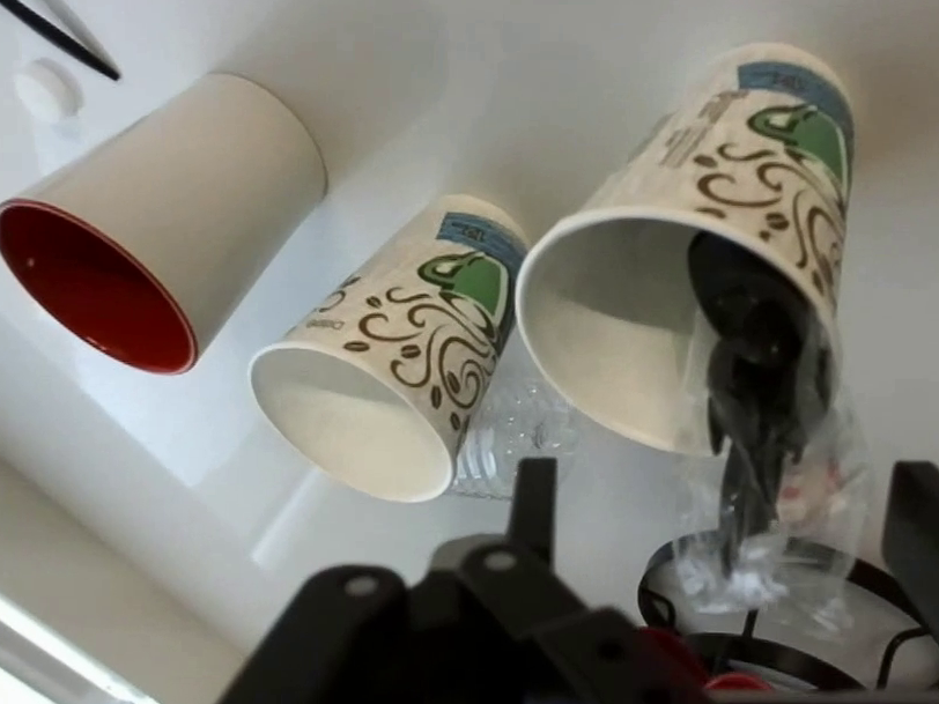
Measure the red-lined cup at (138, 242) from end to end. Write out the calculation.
Actual span ≈ 13.2 cm
Endpoints: (59, 322), (281, 101)
Apparent span = √((281 - 59)² + (322 - 101)²) = 313 px
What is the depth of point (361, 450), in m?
0.358
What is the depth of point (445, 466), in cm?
32.3
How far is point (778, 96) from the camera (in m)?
0.243
